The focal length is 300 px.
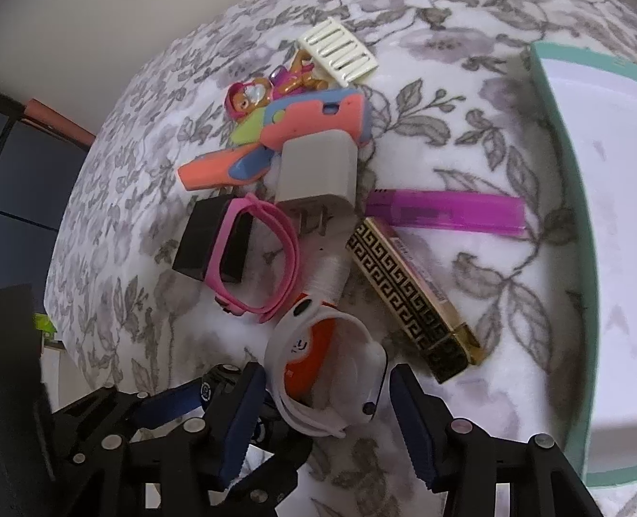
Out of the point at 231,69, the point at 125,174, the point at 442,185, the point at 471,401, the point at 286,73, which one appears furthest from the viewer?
the point at 125,174

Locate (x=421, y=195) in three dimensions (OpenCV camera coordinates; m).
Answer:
(0.050, -0.032, 0.137)

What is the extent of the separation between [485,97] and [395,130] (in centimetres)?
6.6

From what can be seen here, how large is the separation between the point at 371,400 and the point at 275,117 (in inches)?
7.00

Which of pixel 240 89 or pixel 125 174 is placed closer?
pixel 240 89

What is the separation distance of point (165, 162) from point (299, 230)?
21.2 cm

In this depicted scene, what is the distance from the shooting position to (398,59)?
0.18m

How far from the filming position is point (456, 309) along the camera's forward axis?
0.12 m

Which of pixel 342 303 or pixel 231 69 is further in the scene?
pixel 231 69

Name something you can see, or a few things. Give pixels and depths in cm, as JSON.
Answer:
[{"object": "white watch", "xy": [329, 376], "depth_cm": 13.8}]

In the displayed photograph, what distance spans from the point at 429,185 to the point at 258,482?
0.16m

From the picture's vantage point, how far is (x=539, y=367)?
0.10 m

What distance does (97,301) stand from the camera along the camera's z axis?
0.948 ft

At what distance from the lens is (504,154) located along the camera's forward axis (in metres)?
0.13

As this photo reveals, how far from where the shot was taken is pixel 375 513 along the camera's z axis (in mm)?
106

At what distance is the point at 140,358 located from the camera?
21.8 centimetres

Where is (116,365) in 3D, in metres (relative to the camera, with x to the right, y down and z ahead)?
(-0.212, 0.104, 0.238)

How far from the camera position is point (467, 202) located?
0.411 feet
